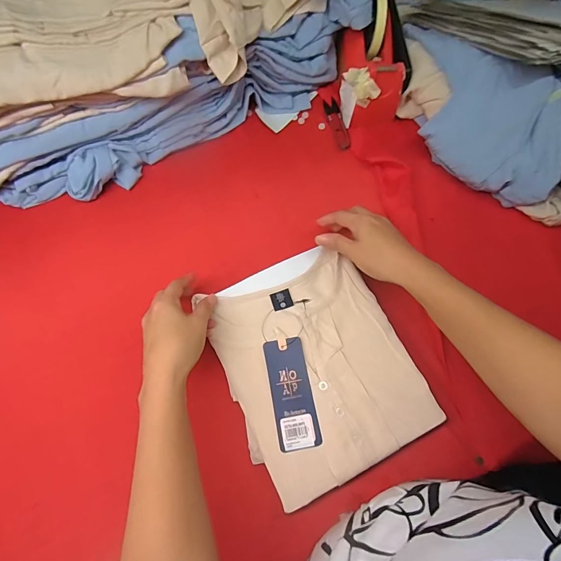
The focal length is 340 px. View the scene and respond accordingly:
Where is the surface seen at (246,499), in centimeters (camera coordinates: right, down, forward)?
(-3.8, 24.8, 38.4)

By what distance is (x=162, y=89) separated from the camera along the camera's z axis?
43.9 centimetres

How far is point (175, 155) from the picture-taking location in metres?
0.537

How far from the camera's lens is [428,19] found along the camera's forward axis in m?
0.541

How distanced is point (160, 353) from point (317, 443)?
193 millimetres

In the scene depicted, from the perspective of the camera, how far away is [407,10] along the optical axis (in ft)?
1.894

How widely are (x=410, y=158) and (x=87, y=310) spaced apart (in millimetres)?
525

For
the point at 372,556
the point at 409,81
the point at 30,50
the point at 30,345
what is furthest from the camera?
the point at 409,81

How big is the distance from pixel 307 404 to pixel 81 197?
1.381 feet

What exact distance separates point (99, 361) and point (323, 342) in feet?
1.082

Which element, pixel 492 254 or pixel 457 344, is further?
pixel 492 254

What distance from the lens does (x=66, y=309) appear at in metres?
0.491

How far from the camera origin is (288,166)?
0.545 metres

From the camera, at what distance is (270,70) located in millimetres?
507

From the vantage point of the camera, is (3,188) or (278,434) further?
(3,188)

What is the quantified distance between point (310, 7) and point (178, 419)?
0.556 m

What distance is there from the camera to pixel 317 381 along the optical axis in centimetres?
38.8

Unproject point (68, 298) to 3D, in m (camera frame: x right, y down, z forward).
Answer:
(-0.306, 0.026, 0.493)

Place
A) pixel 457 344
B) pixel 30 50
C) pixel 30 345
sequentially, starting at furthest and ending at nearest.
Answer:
pixel 30 345, pixel 30 50, pixel 457 344

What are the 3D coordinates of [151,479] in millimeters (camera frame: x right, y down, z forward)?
(-104, 161, 275)

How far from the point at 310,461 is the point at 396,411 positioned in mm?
111

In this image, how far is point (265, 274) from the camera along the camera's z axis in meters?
0.439

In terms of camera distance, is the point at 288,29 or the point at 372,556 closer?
the point at 372,556
